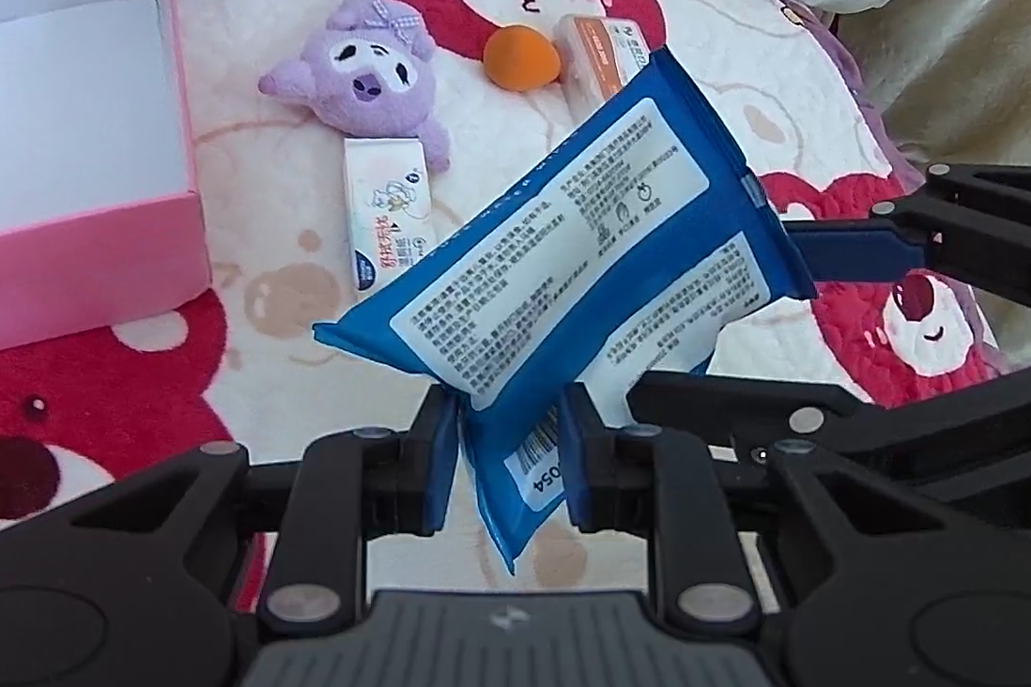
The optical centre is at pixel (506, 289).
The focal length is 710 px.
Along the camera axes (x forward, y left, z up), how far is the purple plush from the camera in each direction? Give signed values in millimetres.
[357, 70, 83]
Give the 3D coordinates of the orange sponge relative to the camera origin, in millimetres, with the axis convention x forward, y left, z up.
[406, -12, 108]
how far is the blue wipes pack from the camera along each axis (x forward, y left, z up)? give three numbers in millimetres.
[165, -17, -5]
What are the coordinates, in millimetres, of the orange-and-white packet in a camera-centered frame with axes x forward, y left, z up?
[429, -60, 117]
